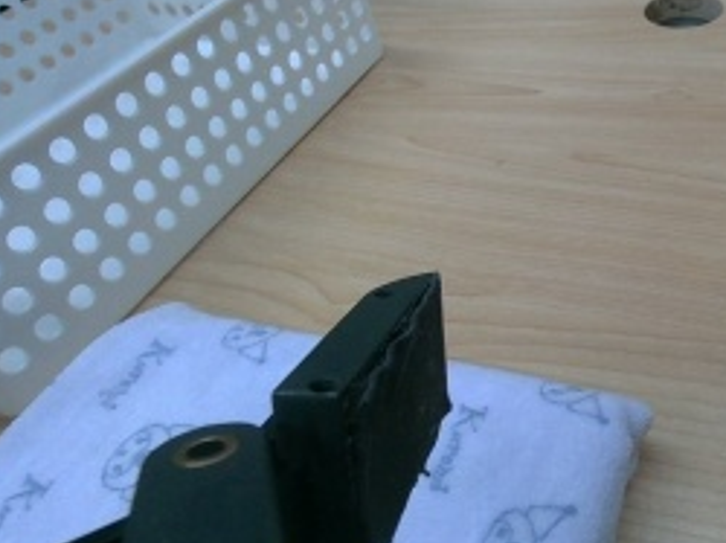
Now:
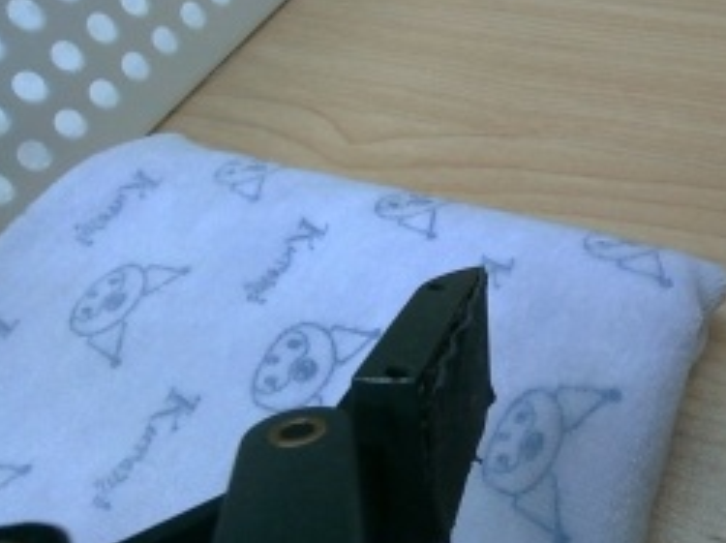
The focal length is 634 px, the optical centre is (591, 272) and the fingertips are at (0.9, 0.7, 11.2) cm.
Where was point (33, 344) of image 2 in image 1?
[69, 501]
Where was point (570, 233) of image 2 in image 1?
[529, 383]
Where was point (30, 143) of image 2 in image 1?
[47, 317]
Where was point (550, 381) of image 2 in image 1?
[522, 503]
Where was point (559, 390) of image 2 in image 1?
[529, 509]
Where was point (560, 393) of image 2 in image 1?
[530, 511]
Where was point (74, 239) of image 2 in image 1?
[99, 404]
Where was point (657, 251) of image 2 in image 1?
[596, 394]
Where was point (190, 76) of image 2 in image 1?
[182, 248]
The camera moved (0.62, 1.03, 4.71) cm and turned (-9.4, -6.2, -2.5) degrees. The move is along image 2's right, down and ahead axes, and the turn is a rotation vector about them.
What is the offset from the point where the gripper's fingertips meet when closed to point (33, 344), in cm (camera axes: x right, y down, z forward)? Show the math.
Same point in image 1: (69, 501)
Lens distortion: small
Without the rotation = (69, 501) rotated by (9.4, 6.2, 2.5) degrees = (186, 358)
Disparity in x = 186 − 33 = 153 px
Pixels from centre = 186 − 591 = -405 px
Depth = (focal length × move right − pixels from centre × move ahead) ÷ disparity = (634 × 0.62 − (-405) × 4.71) ÷ 153 = (393.08 − (-1907.55)) ÷ 153 = 2300.63 ÷ 153 = 15.0 cm
Right of the camera ≈ -13.4 cm
Down from the camera ≈ 1.7 cm
Offset = (right, down, depth) − fingertips = (-13.4, 1.7, 15.0) − (0.9, 0.7, 11.2) = (-14.3, 1.0, 3.8) cm
Between the fingers? no
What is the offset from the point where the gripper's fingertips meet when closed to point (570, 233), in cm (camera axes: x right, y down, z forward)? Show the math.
Same point in image 1: (529, 383)
Lens distortion: small
Without the rotation = (529, 383) rotated by (9.4, 6.2, 2.5) degrees = (596, 276)
Disparity in y = 276 − 233 = 43 px
Pixels from centre = 276 − 272 = 4 px
Depth = (focal length × move down − pixels from centre × move ahead) ÷ disparity = (634 × 1.03 − 4 × 4.71) ÷ 43 = (653.02 − 18.84) ÷ 43 = 634.18 ÷ 43 = 14.7 cm
Right of the camera = (x − centre x) × depth ÷ focal length = (570 − 591) × 14.7 ÷ 634 = -0.5 cm
Down from the camera = (y − centre y) × depth ÷ focal length = (233 − 272) × 14.7 ÷ 634 = -0.9 cm
Offset = (right, down, depth) − fingertips = (-0.5, -0.9, 14.7) − (0.9, 0.7, 11.2) = (-1.4, -1.6, 3.5) cm
Between the fingers? no
